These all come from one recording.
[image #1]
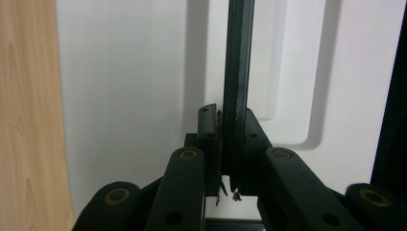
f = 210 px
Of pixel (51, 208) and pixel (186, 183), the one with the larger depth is pixel (51, 208).
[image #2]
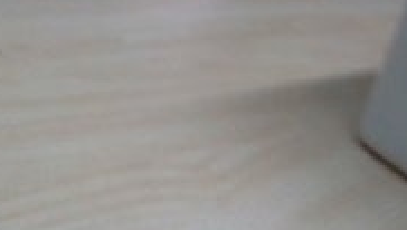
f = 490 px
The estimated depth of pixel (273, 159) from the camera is 0.258m.
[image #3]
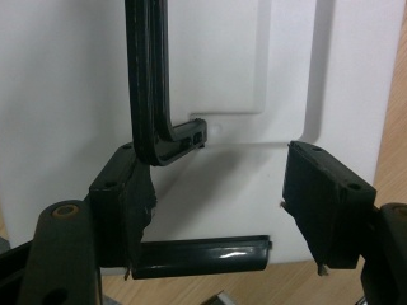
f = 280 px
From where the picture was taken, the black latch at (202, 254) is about 0.135m away.
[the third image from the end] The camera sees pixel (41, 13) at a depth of 0.242m.
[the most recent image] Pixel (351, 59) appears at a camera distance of 0.124m.
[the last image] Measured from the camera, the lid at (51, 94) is 0.112m away.
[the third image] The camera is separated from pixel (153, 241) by 0.134m.
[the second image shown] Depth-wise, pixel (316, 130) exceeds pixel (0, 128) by 0.052m.
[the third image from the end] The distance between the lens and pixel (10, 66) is 0.255m.
